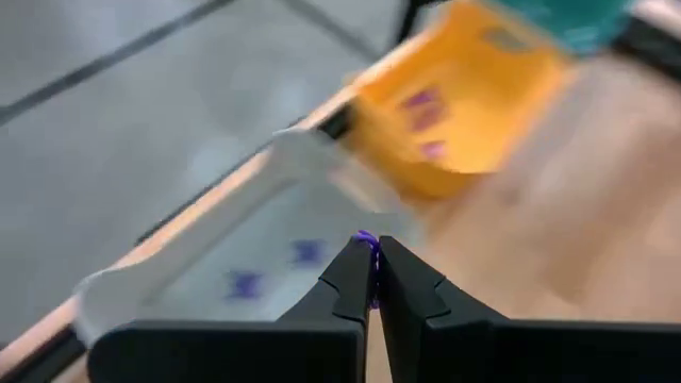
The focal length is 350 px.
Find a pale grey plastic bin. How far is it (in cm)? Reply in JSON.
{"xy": [245, 262], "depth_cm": 29.6}
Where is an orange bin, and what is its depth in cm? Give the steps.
Position in the image: (450, 105)
Opposite edges: (380, 170), (525, 25)
Span in pixels = √((525 − 380)² + (170 − 25)²) = 205 px
Real span ≈ 21.4 cm
Distance from the camera = focal length × real span / span in pixels = 350 × 21.4 / 205 = 36.5 cm
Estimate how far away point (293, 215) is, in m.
0.325
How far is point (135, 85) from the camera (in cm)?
141.1
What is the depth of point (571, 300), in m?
0.314
